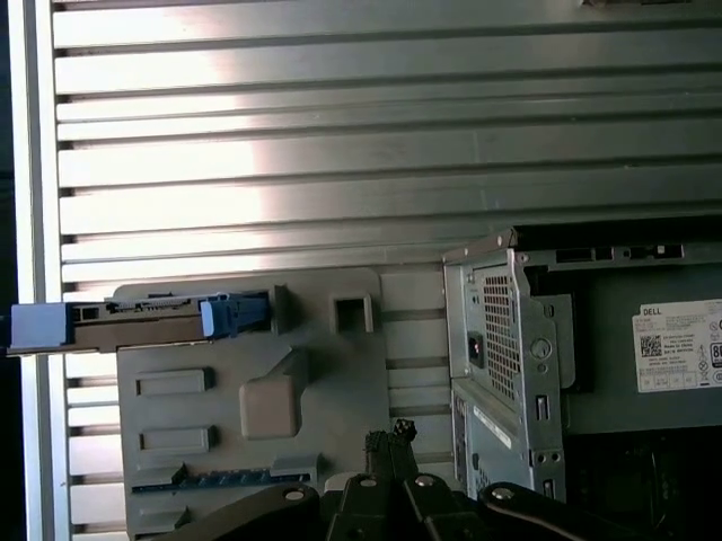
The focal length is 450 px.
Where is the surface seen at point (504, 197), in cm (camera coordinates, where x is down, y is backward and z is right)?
(-6.6, -37.6, 12.1)

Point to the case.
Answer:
(508,339)

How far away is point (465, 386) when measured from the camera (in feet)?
1.100

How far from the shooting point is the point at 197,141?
1.227 ft

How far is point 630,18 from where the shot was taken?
0.381m

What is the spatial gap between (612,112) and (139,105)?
0.403m

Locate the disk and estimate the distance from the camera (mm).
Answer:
[137,322], 216 mm

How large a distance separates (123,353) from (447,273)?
0.272m

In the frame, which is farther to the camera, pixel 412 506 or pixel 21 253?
pixel 21 253

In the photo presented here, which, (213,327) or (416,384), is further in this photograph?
(416,384)

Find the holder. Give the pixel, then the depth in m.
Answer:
[340,378], 0.364 m

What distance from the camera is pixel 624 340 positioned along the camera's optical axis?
215 millimetres

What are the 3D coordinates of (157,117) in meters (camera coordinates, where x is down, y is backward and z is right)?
(-0.133, -0.374, -0.172)

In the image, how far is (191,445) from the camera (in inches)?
13.73

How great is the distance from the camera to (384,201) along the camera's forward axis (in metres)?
0.374

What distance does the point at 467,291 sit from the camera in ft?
1.150

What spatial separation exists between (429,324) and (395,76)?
21.2cm

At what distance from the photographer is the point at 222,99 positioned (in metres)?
0.375

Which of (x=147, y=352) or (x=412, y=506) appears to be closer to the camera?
(x=412, y=506)

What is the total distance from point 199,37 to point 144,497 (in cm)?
38.4
